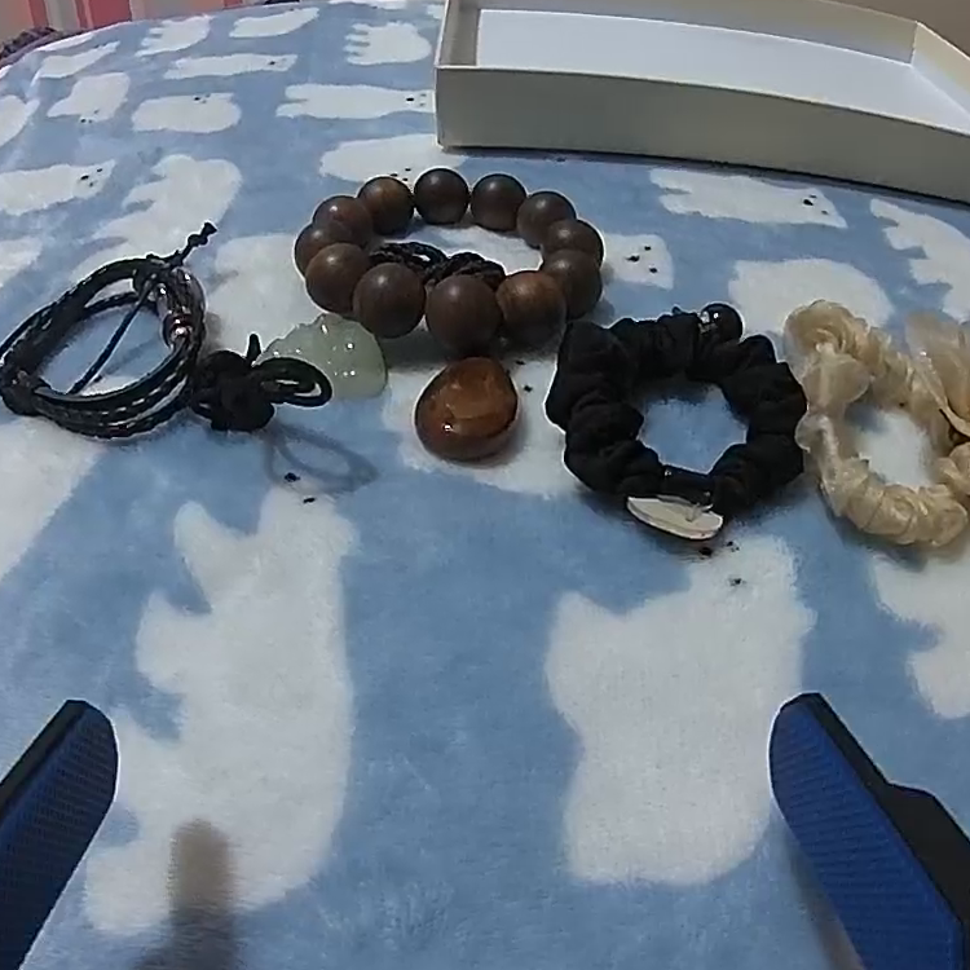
<question>Suppose the robot's fingers can barely span the amber stone at x=471, y=404. Would they span the black scrunchie at x=607, y=362?</question>
<answer>No</answer>
<question>If the left arm grips the black scrunchie at x=607, y=362 across its width and the right arm grips the amber stone at x=471, y=404 the same way, which arm's gripper is open wider, left arm or right arm?</question>
<answer>Left arm</answer>
